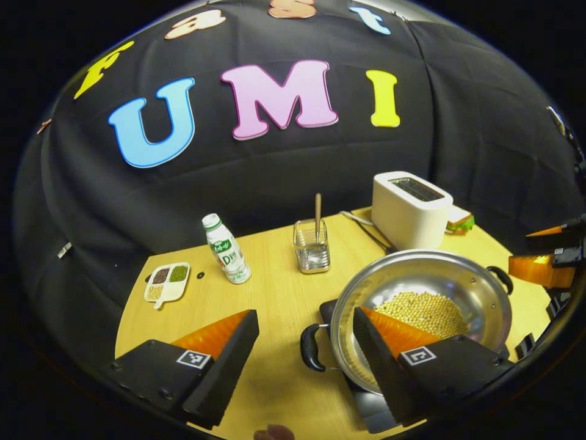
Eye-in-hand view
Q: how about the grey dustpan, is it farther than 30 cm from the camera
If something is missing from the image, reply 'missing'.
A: missing
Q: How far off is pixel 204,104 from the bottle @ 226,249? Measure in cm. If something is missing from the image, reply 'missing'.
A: Best guess: 50.6 cm.
